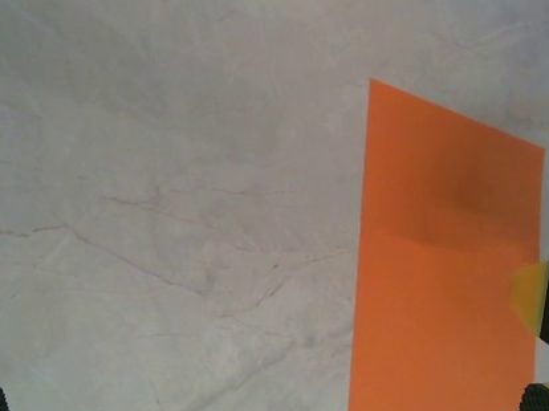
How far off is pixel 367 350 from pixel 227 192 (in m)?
0.114

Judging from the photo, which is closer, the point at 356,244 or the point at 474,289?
the point at 356,244

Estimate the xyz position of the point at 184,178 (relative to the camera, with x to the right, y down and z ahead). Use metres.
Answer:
(-0.035, -0.010, 0.201)

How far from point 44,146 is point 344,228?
14.3 cm

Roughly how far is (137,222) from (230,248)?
42 mm

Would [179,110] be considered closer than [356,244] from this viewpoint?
Yes

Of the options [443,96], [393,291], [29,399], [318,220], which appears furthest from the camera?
[443,96]

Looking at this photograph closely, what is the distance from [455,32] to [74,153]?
246 millimetres

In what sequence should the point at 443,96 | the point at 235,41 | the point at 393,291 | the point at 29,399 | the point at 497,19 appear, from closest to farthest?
the point at 29,399
the point at 235,41
the point at 393,291
the point at 443,96
the point at 497,19

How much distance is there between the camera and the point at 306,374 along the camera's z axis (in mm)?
237

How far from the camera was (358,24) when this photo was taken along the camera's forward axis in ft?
0.876

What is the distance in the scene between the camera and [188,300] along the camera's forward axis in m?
0.200

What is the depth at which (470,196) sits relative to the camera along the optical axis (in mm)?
325

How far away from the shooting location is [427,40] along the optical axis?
30.3 cm

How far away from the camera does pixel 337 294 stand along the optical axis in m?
0.251

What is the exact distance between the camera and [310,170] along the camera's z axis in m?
0.243

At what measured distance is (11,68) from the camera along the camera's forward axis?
163mm

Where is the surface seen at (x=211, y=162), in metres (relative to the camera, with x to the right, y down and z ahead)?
(-0.025, -0.017, 0.209)

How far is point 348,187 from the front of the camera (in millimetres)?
257

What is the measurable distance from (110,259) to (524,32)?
1.106 feet

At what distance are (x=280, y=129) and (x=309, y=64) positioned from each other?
0.122ft

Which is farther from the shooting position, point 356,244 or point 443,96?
point 443,96

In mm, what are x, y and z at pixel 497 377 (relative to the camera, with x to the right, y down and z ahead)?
(145, 112, 340)
